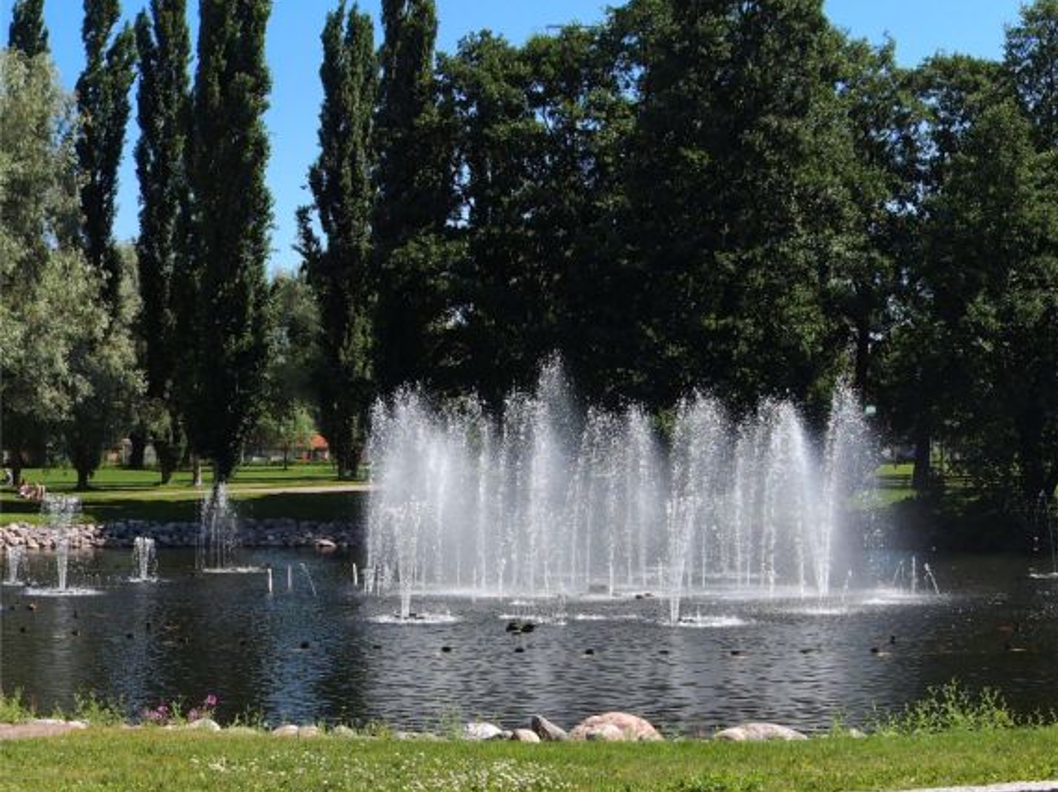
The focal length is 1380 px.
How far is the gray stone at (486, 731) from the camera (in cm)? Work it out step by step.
Edges: (463, 731), (509, 731)
Physical size ≈ 40.8 cm
Apparent size = 509 − 463 = 46 px
Distance from the camera = focal length × physical size / apparent size = 1380 × 40.8 / 46 = 1224.0 cm
